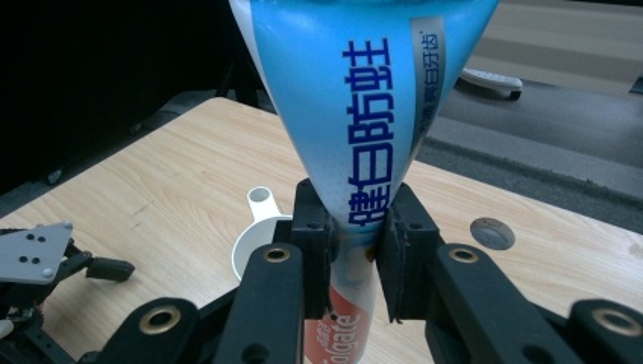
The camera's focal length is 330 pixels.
Q1. Report the depth value at the spot at 185,269. (Unit: m)
A1. ~0.367 m

Q2. 0.7 m — is the spot at 531,58 closer than that to the camera?
A2. nope

Q3. Which has the lower depth value, the spot at 102,281 or the toothpaste tube at 364,114?
A3. the toothpaste tube at 364,114

